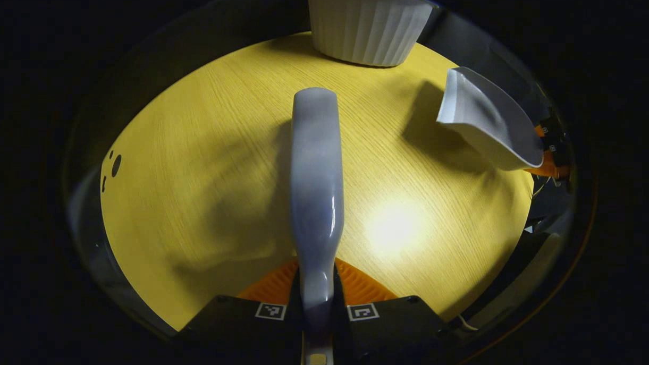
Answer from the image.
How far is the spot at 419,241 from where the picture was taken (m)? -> ~0.13 meters.
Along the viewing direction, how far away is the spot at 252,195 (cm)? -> ~13 centimeters.
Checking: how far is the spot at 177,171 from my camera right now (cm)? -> ~13 centimeters.
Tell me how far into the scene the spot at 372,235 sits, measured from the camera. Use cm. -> ~13 centimeters.
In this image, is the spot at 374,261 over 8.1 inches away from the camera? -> No.
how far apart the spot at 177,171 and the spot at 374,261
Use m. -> ~0.22 meters.
